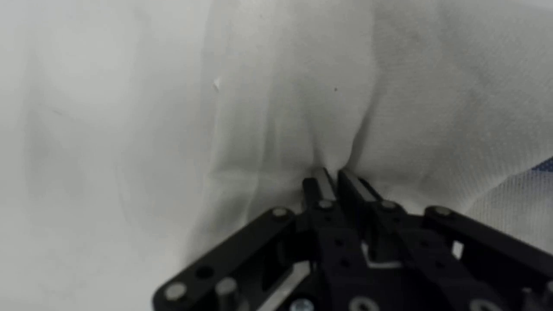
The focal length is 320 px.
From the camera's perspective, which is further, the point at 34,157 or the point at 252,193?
the point at 34,157

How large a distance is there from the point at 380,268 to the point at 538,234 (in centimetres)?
12.4

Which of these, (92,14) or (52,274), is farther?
(52,274)

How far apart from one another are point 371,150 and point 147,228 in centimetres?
14.6

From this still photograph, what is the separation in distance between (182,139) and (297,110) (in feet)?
0.229

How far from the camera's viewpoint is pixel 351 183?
153 millimetres

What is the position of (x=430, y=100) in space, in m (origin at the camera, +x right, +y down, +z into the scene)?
(0.072, -0.027, 0.149)

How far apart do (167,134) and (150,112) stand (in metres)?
0.015

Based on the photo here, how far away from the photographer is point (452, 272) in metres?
0.086

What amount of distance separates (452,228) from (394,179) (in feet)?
0.174

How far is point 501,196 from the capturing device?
163mm

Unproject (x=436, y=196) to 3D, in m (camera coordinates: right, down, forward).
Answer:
(0.082, 0.021, 0.164)

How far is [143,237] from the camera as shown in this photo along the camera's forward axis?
0.671 feet

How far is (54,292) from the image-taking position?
23.1cm

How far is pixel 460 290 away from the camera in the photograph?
0.077 m

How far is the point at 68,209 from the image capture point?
0.678 ft

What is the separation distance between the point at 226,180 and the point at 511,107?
0.139 m

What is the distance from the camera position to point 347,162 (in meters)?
0.167

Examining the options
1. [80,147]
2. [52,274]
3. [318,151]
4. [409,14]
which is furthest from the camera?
[52,274]

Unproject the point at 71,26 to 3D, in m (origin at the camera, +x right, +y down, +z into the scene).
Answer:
(-0.113, -0.072, 0.175)

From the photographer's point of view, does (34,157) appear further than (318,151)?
Yes

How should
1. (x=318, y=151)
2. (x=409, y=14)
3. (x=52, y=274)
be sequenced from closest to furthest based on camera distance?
(x=409, y=14) < (x=318, y=151) < (x=52, y=274)

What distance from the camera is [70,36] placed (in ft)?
0.577
